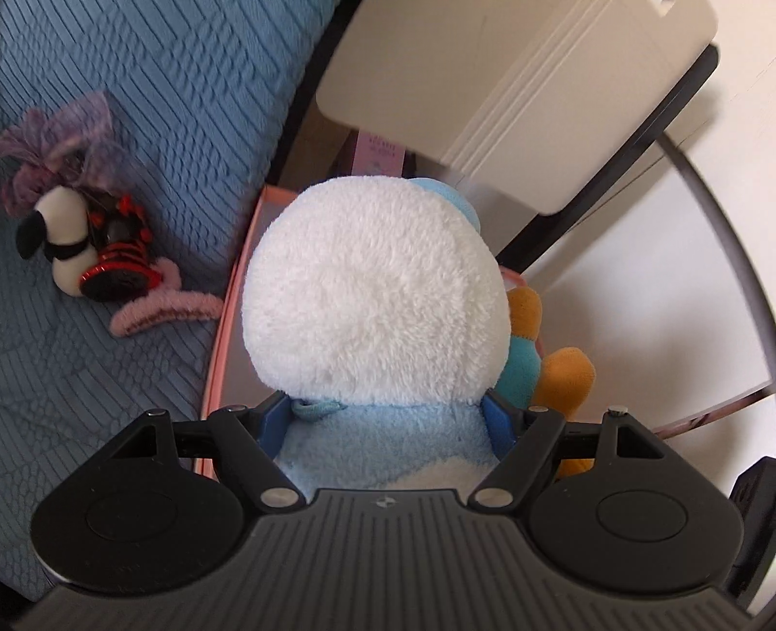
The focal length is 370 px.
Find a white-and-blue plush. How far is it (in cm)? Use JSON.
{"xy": [374, 291], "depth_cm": 11.8}
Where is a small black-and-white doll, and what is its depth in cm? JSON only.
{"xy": [83, 248], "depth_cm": 23.2}
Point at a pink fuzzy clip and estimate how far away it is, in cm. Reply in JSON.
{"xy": [160, 311], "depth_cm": 28.9}
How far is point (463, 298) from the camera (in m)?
0.119
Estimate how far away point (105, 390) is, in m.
0.243
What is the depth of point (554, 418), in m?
0.094
